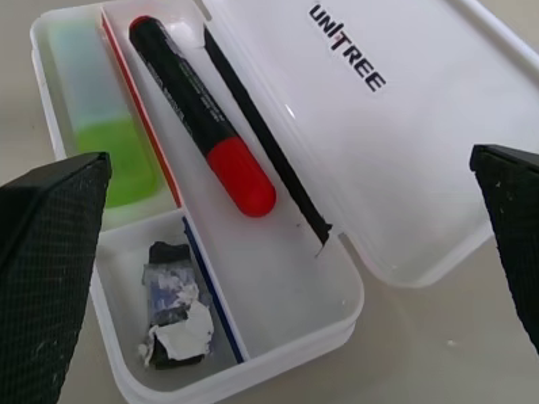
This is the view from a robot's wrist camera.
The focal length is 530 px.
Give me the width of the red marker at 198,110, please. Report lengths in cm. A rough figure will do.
2
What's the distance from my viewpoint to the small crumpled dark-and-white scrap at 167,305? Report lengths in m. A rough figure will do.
0.18
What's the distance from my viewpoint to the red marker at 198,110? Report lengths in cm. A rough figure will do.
24
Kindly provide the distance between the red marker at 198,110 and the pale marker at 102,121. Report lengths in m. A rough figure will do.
0.04
